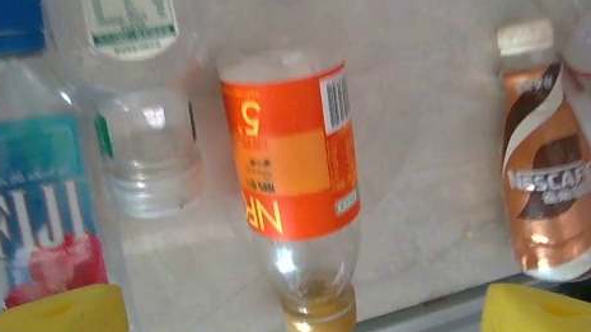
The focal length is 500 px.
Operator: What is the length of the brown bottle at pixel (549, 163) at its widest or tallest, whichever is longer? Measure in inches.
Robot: 6.4 inches, roughly.
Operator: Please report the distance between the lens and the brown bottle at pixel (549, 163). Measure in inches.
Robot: About 11.8 inches from the camera.
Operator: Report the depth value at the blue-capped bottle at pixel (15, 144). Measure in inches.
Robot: That's 7.2 inches.
